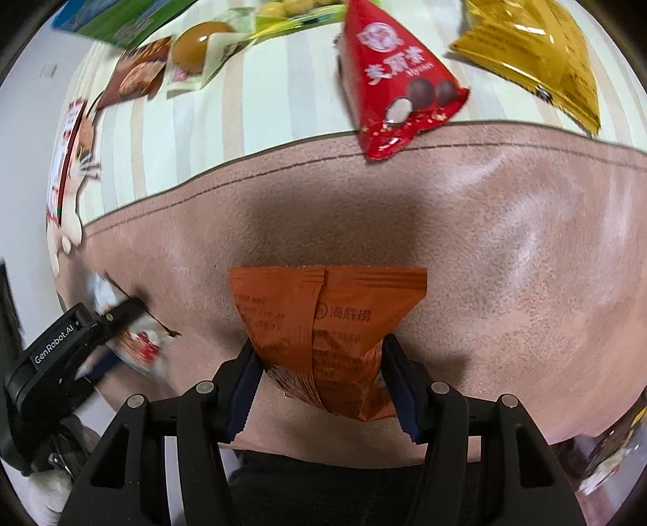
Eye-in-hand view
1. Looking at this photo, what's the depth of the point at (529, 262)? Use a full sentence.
The point at (529, 262) is at a depth of 8.5 centimetres.
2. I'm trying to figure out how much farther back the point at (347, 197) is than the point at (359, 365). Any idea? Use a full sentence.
With the point at (359, 365) set to zero depth, the point at (347, 197) sits at 2.3 centimetres.
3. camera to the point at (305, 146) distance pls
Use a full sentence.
The camera sees the point at (305, 146) at a depth of 10.4 centimetres.
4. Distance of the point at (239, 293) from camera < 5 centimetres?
no
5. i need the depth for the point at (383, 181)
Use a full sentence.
Seen from the camera, the point at (383, 181) lies at a depth of 9.8 centimetres.
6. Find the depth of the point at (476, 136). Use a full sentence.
The distance between the lens and the point at (476, 136) is 7.9 centimetres.
